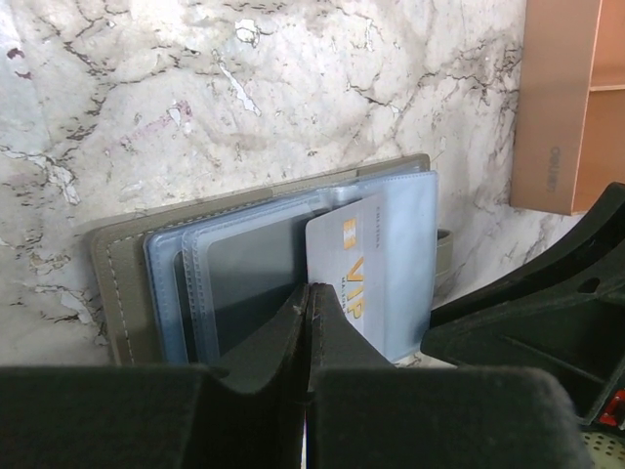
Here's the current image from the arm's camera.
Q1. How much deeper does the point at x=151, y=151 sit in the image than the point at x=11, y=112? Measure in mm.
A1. Approximately 23 mm.

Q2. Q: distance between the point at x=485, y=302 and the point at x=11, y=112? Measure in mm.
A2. Approximately 202 mm.

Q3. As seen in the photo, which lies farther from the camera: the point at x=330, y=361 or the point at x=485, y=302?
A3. The point at x=485, y=302.

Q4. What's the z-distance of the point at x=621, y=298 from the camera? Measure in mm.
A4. Approximately 167 mm.

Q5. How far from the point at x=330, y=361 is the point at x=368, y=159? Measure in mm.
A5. Approximately 117 mm.

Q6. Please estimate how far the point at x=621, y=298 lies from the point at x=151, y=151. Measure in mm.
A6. Approximately 184 mm.

